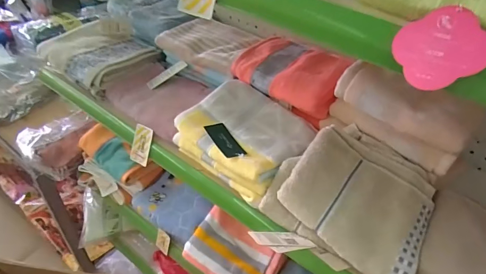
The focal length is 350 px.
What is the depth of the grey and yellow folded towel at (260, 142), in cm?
56.7
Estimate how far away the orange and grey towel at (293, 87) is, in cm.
64.2
